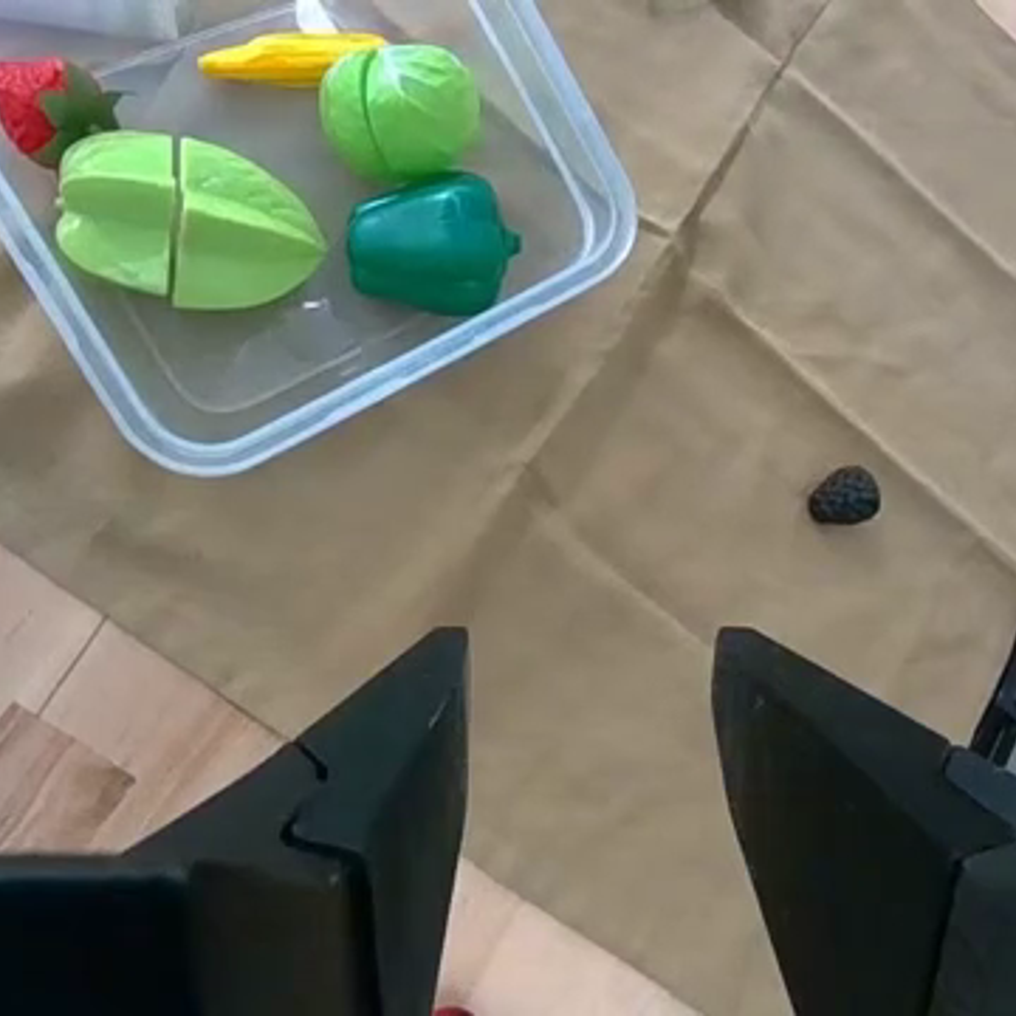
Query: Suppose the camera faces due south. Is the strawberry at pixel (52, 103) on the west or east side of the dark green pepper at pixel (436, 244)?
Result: East.
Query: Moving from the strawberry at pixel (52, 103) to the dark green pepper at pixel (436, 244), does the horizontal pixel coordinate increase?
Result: Yes.
